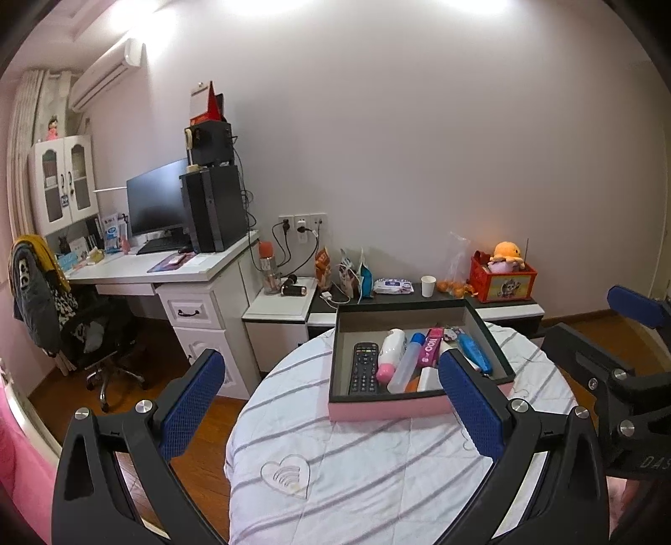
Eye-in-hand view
How far is pixel (388,231) located from pixel (370,190)? (in mm) Number only. 222
Need to know how much deeper pixel (171,343) is than pixel (370,190). (in mm) Number only. 417
I'd like the distance from the camera to pixel (388,231). (in mm) Number only. 1244
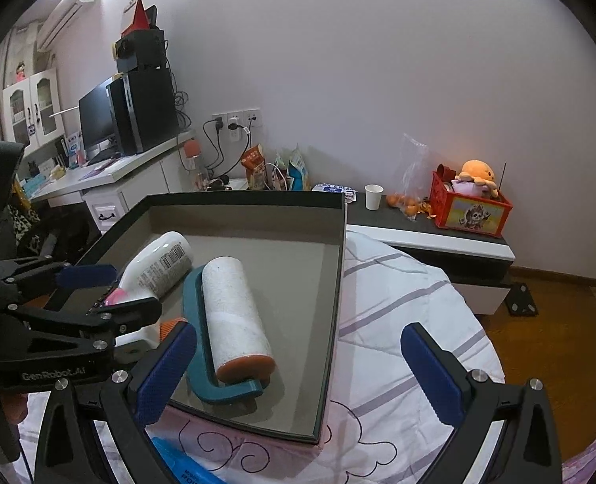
How far is pixel (484,327) located from pixel (265,317)? (in mm) Number only. 1161
I'd like the distance from the camera to pixel (301,182). (in mm) Number only. 947
